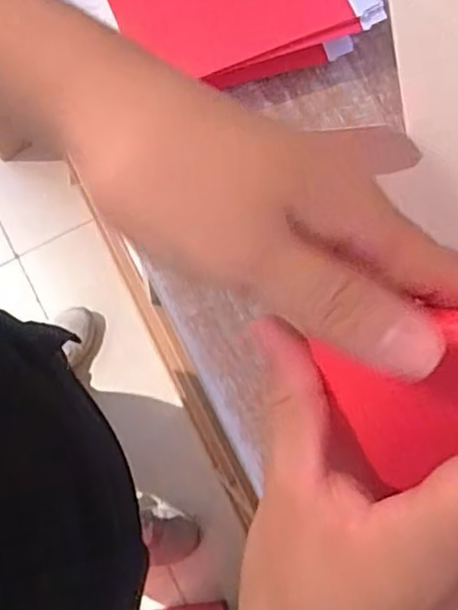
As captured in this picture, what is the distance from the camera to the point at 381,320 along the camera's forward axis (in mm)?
166

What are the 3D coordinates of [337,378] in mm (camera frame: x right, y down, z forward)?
(34, 22, 219)

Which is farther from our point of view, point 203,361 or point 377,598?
point 203,361

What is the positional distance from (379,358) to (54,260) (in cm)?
123.9

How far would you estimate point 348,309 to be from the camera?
16.6 cm

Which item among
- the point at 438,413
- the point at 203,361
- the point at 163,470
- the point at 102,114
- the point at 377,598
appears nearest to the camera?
the point at 102,114

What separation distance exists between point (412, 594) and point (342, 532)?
0.077ft

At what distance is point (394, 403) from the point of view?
0.215 m

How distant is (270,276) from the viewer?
160mm

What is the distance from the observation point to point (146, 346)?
133.8 centimetres

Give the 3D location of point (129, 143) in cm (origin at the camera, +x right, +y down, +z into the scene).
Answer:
(-2.6, -4.2, 16.2)

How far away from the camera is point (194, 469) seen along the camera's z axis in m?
1.278

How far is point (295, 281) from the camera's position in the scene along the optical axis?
16.1 cm

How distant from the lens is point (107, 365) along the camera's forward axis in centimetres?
132.4

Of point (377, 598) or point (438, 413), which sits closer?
point (377, 598)

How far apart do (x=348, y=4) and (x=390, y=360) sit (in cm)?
44.6

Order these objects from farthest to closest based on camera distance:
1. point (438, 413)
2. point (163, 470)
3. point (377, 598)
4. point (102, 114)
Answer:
point (163, 470), point (438, 413), point (377, 598), point (102, 114)

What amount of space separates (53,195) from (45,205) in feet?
0.088

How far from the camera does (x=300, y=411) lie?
214 mm

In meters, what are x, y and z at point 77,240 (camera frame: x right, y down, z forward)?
(-0.321, -0.138, 1.339)

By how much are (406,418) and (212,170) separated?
0.346 ft
